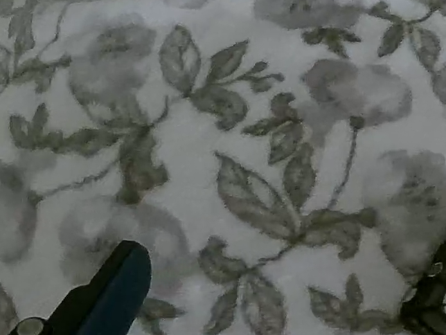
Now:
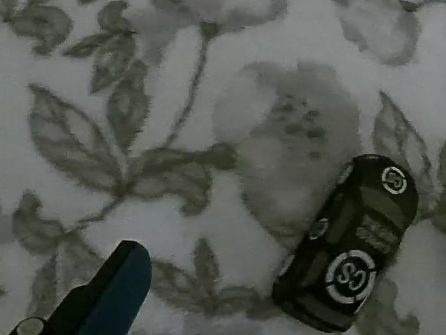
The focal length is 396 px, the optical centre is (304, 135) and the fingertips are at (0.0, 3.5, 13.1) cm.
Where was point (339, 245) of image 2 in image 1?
out of view
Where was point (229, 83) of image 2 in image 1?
[373, 164]
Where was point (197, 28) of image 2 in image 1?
[348, 121]
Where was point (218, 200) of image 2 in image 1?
[364, 248]
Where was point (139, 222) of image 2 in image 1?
[306, 262]
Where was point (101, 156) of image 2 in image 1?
[279, 213]
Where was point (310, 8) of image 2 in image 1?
[425, 108]
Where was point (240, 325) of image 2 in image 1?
out of view
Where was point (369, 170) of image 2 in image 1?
out of view
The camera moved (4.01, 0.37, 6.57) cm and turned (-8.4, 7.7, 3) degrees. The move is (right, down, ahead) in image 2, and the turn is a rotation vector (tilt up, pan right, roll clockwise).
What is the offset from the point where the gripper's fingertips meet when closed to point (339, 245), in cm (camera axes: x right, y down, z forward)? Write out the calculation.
In image 1: out of view, so can't triangulate
Depth: about 13.1 cm
Right of the camera: about 1.2 cm
Down from the camera: about 3.8 cm
From the fingertips = (right, down, depth) - fingertips = (1.2, 3.8, 13.1) - (0.0, 3.5, 13.1) = (1.2, 0.3, 0.0) cm
Between the fingers? yes
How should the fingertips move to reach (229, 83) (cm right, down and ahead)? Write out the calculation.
In image 1: (373, 164)
Lens distortion: small
With the camera's turn undone = (373, 164) rotated by (8.4, -7.7, -3) degrees = (319, 104)
Parallax in x = 319 - 229 = 90 px
Pixels from centre = 319 - 304 = 15 px
Depth = (focal length * move right - pixels from centre * move ahead) / parallax = (396 * 4.01 - 15 * 6.57) / 90 = (1587.96 - 98.55) / 90 = 1489.41 / 90 = 16.5 cm
Right of the camera = (x - centre x) * depth / focal length = (229 - 304) * 16.5 / 396 = -3.1 cm
Down from the camera = (y - centre y) * depth / focal length = (83 - 135) * 16.5 / 396 = -2.2 cm
From the fingertips = (right, down, depth) - fingertips = (-3.1, -2.2, 16.5) - (0.0, 3.5, 13.1) = (-3.1, -5.7, 3.4) cm
Between the fingers? no
